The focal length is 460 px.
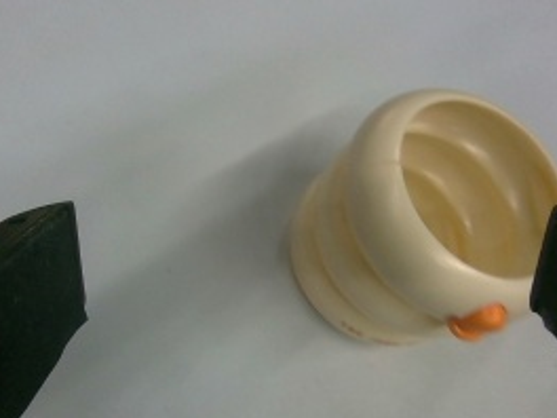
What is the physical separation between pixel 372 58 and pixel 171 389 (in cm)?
25.5

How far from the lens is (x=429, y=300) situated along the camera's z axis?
172mm

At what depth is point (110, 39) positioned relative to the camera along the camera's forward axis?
0.883 ft

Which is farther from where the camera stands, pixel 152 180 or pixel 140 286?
pixel 152 180

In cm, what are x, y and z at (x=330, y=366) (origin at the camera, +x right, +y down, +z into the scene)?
(2.6, 8.1, 23.8)

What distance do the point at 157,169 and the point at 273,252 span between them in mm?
78

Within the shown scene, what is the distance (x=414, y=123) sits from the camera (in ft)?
0.70

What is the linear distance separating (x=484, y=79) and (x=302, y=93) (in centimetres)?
15.9

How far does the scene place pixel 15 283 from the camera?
0.217ft

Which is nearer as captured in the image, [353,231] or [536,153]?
[353,231]

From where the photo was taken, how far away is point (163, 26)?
0.933 feet

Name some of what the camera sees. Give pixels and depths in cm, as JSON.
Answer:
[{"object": "small orange knob", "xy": [479, 321], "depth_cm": 17.0}]

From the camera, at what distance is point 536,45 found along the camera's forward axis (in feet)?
1.31

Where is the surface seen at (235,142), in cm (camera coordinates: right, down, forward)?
(-2.6, -3.9, 27.0)

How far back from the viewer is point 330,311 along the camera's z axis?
8.95 inches

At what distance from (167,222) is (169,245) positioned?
0.01 metres

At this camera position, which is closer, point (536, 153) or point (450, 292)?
point (450, 292)

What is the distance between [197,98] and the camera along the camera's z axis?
0.27 metres
